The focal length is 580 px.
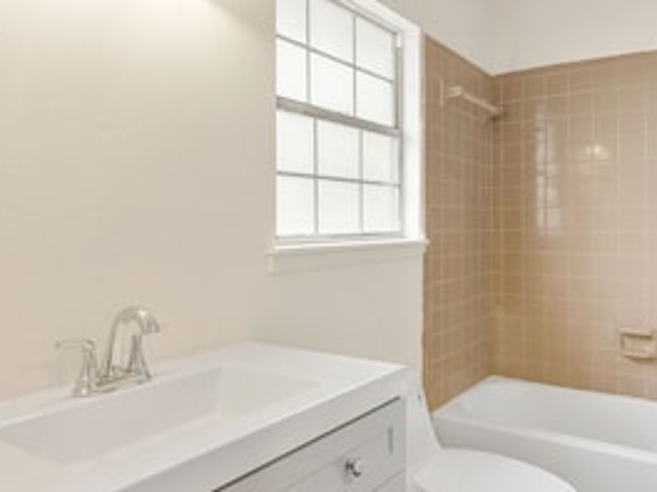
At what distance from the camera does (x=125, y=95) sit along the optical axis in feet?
4.30

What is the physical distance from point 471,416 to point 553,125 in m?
1.52

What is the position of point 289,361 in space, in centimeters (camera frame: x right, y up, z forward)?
(-8, -27, 136)

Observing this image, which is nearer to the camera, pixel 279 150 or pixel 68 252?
pixel 68 252

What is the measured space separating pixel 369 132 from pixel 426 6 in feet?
2.17

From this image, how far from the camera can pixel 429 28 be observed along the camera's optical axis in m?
2.45

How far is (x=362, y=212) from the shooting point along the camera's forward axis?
222 centimetres

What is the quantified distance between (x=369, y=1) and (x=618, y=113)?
1426mm

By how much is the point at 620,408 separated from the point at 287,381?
212 centimetres

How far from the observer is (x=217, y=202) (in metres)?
1.52

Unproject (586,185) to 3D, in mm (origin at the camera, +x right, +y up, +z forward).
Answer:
(1301, 305, 2848)

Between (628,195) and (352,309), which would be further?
(628,195)

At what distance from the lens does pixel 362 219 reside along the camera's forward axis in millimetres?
2223

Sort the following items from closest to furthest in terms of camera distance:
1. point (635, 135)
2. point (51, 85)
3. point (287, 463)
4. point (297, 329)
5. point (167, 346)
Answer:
point (287, 463)
point (51, 85)
point (167, 346)
point (297, 329)
point (635, 135)

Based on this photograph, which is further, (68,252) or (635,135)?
(635,135)

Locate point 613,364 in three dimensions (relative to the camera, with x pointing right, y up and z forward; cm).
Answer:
(141, -58, 277)

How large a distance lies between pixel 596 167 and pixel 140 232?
232 centimetres

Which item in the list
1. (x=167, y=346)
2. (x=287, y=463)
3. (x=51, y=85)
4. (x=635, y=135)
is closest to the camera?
(x=287, y=463)

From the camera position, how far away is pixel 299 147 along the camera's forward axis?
1.93 meters

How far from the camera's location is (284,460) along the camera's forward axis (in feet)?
3.19

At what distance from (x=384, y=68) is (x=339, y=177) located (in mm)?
568

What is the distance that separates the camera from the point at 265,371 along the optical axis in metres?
1.30

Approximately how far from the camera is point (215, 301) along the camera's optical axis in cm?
151
